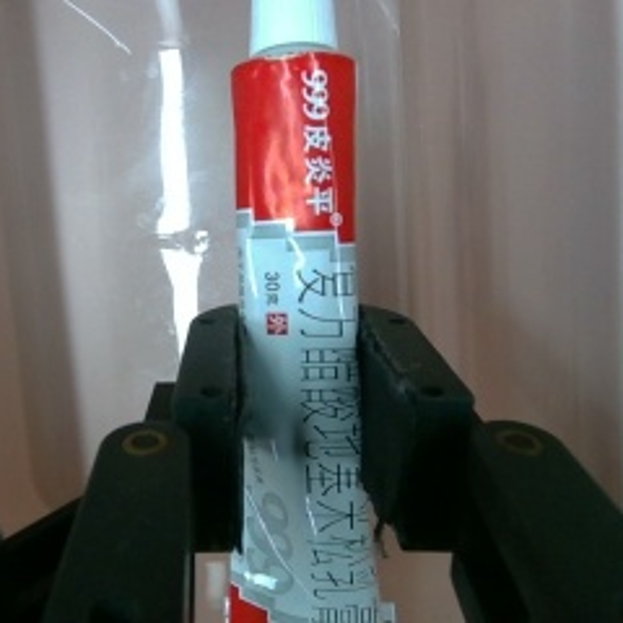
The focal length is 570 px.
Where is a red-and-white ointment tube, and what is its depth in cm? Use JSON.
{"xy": [302, 564], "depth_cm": 9.3}
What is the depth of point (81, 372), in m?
0.21
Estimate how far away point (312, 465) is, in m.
0.09
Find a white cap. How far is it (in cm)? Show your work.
Location: (302, 29)
Edge pixels: (253, 28), (333, 28)
Apparent size = 333 - 253 = 80 px
True size ≈ 1.4 cm
Depth = focal length × true size / apparent size = 570 × 1.4 / 80 = 10.0 cm
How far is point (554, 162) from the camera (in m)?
0.18
